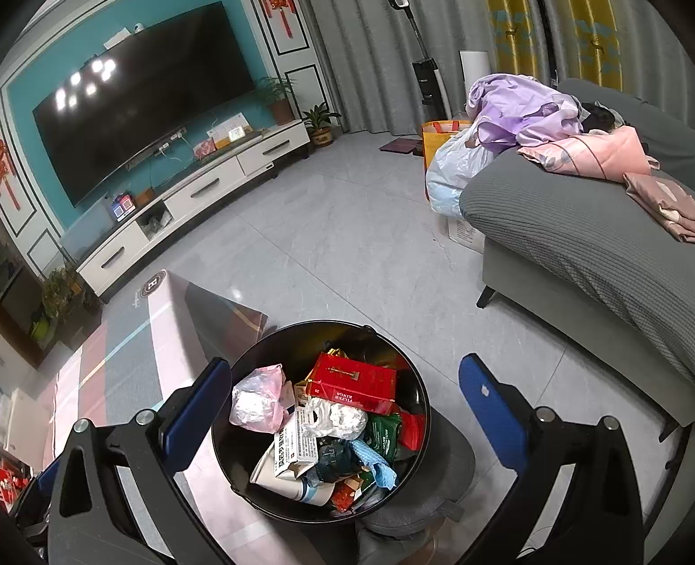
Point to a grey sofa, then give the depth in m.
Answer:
[574, 240], 0.336 m

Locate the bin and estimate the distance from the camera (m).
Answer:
[307,343], 0.323 m

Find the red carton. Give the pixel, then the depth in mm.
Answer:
(356, 383), 268 mm

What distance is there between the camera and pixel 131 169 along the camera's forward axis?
1416 mm

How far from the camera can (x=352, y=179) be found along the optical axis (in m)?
1.59

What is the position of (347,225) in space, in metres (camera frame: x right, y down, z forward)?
(0.002, -0.260, 1.235)

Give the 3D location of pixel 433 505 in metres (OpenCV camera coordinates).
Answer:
(0.112, 0.290, 0.255)

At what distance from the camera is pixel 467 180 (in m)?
0.74

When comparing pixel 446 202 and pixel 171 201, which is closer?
pixel 446 202

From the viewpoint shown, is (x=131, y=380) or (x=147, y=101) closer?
(x=131, y=380)

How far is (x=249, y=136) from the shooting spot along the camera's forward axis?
1.79m

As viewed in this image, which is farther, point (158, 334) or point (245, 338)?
point (245, 338)

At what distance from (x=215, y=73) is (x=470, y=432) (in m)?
2.50

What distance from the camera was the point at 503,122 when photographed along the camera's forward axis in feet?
1.82

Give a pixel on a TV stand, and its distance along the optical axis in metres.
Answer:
(209, 191), 1.681 metres

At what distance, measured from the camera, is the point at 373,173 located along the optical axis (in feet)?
5.19

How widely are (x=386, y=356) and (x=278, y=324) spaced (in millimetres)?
686

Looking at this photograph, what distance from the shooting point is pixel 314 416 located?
263 mm

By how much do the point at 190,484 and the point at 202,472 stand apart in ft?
0.08

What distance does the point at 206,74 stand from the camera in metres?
1.41

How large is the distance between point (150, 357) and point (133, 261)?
166.1 cm
